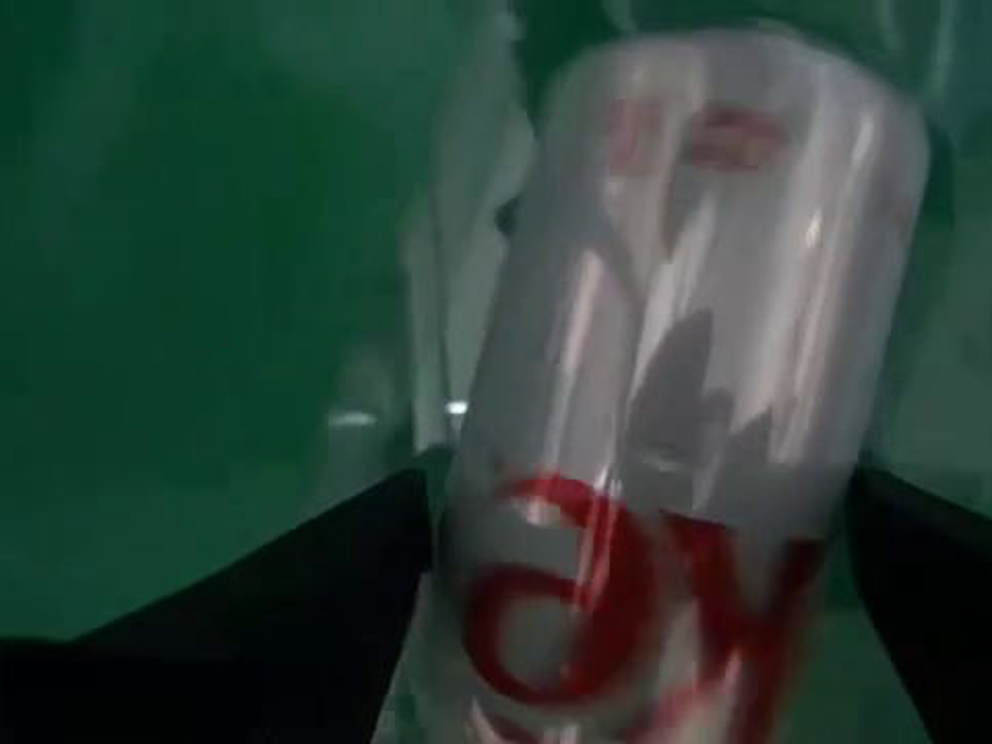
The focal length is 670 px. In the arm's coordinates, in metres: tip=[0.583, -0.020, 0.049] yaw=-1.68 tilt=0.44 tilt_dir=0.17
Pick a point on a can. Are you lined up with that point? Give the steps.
Can: pixel (674, 393)
Going straight down, the gripper lands at: (631, 492)
Offset right in the picture ≈ 0.006 m
Offset up in the picture ≈ 0.015 m
Picture right, in the arm's axes = (cos(yaw), sin(yaw)) = (cos(-1.68), sin(-1.68)) = (-0.109, -0.994)
Picture up, in the arm's axes = (-sin(yaw), cos(yaw)) = (0.994, -0.109)
Move = offset right · picture right + offset up · picture up = 0.006 · (-0.109, -0.994) + 0.015 · (0.994, -0.109) = (0.014, -0.008) m
Target = tip + move = (0.583, -0.020) + (0.014, -0.008) = (0.597, -0.028) m
Distance to move = √(0.014² + (-0.008)²) = 0.016 m
Lined up (within 0.02 m)? 0.016 < 0.02, so yes
